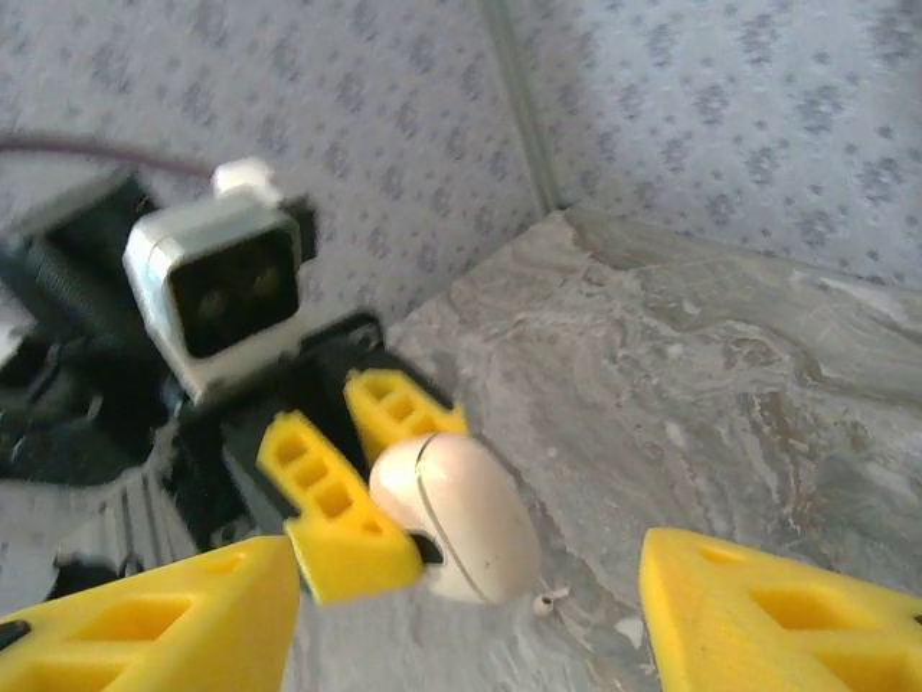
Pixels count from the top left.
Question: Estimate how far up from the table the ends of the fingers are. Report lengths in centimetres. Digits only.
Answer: 33.9

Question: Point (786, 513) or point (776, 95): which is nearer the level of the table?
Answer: point (786, 513)

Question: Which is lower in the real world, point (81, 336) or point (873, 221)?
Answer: point (873, 221)

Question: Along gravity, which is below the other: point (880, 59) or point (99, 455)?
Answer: point (880, 59)

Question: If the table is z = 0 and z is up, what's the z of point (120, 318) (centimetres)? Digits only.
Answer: 34.2

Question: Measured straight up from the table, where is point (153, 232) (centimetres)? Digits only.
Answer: 38.3

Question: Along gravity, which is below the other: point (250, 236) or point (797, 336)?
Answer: point (797, 336)

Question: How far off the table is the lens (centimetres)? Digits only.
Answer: 42.0

